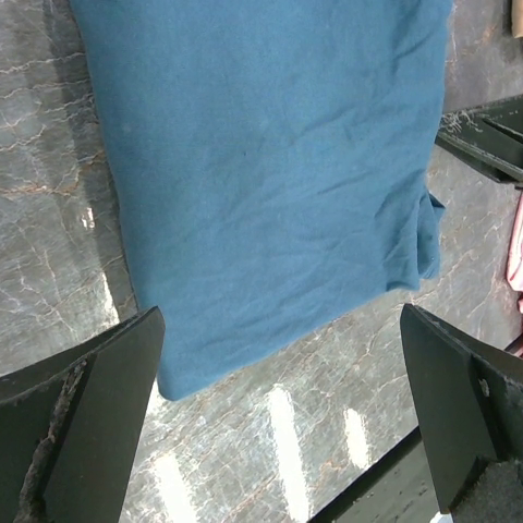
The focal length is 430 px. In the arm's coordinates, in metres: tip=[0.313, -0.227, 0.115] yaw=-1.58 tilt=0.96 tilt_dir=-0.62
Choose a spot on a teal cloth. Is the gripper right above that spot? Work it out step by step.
Teal cloth: pixel (270, 125)
Where the gripper would land: (181, 284)
Error right in the image ≈ 0.048 m
Error up in the image ≈ 0.078 m
Image right, in the arm's axes = (cos(yaw), sin(yaw)) = (cos(-1.58), sin(-1.58)) = (-0.009, -1.000)
Image up, in the arm's axes = (-sin(yaw), cos(yaw)) = (1.000, -0.009)
Move = error right * image right + error up * image up = 0.048 * (-0.009, -1.000) + 0.078 * (1.000, -0.009) = (0.078, -0.049) m
New position = tip + move = (0.313, -0.227) + (0.078, -0.049) = (0.391, -0.276) m
Length of the move = sqrt(0.078^2 + (-0.049)^2) = 0.092 m
Lined up (within 0.02 m)? 0.092 >= 0.02, so no
